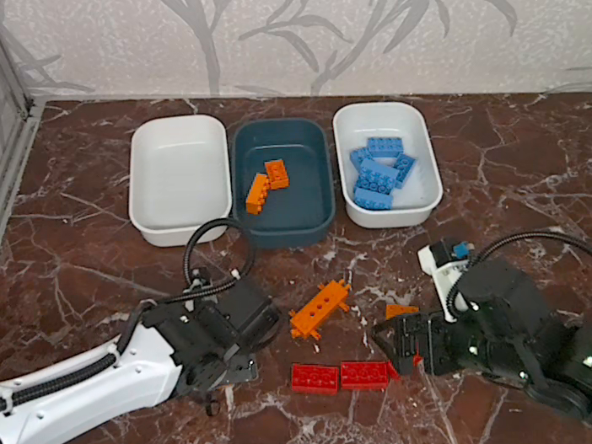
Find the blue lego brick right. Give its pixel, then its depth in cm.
(363, 161), 108.1 cm
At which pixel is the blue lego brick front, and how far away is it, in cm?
(402, 163), 110.4 cm
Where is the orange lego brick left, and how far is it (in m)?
(257, 193), 1.051 m
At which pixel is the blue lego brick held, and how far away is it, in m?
(386, 147), 1.131 m
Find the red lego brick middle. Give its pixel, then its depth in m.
(360, 376), 0.870 m
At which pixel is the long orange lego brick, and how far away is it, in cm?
(329, 298), 94.3 cm
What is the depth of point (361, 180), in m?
1.071
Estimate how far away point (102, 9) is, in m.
1.108
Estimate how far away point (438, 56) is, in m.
1.201
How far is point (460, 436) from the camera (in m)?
0.834
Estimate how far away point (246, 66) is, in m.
1.217
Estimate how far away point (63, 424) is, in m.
0.485
